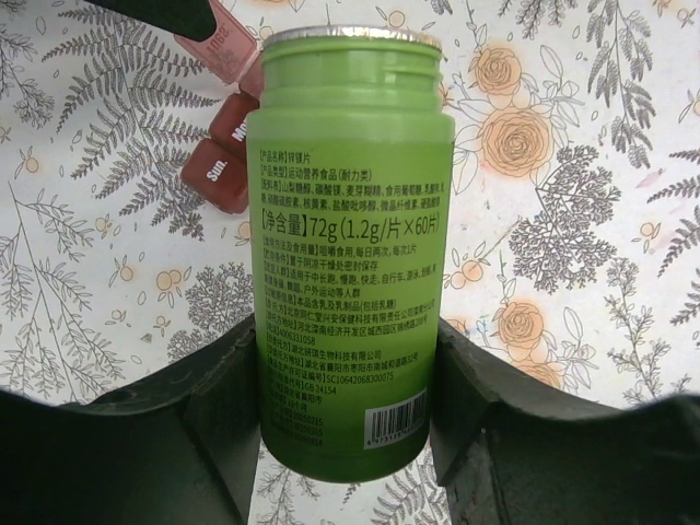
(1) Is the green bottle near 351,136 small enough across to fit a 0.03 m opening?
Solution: no
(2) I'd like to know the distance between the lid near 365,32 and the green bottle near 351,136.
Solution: Roughly 0.020 m in a straight line.
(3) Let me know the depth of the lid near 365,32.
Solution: Its depth is about 0.080 m.
